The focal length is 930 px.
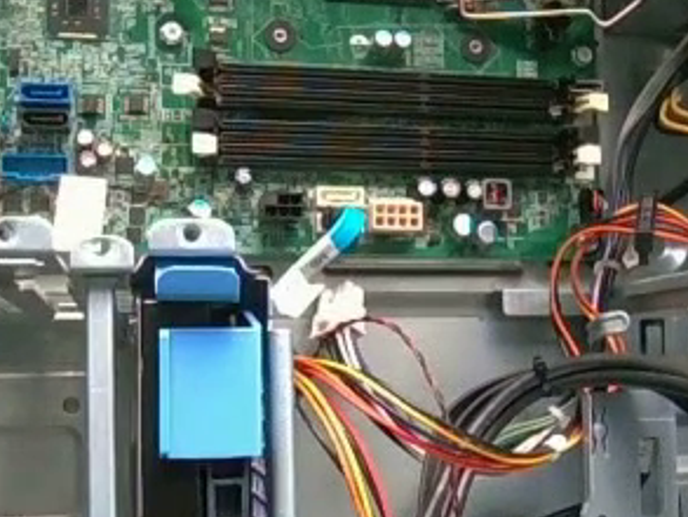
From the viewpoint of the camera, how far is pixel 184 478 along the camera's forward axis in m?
0.184

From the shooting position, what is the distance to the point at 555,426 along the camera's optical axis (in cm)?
31.6

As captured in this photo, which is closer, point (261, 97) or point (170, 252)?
point (170, 252)

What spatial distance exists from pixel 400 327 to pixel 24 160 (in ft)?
0.486

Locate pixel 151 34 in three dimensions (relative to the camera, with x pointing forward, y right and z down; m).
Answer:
(0.332, -0.068, -0.079)

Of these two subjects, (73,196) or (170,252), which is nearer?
(170,252)

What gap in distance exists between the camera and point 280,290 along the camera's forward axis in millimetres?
279

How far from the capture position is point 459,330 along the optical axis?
1.180ft

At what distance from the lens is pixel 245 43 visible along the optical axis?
1.113ft

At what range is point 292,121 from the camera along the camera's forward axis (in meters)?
0.337

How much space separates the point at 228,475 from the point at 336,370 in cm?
9.6

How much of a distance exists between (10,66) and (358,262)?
0.139 metres

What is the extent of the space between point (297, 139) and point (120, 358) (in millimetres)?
163

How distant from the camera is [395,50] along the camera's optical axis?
1.153ft

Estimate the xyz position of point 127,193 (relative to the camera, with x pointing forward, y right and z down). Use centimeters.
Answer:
(32.2, -7.5, -2.2)

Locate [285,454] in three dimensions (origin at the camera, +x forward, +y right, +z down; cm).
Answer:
(19.3, -1.2, 4.1)

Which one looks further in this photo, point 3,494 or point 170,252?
point 3,494

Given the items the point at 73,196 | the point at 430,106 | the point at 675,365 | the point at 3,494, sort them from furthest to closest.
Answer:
the point at 430,106
the point at 3,494
the point at 675,365
the point at 73,196

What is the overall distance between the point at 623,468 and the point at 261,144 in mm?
166

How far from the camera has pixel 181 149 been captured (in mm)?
329

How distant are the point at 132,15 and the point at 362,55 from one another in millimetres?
84

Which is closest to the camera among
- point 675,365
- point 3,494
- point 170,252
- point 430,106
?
point 170,252

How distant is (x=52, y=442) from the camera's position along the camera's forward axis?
1.052 feet
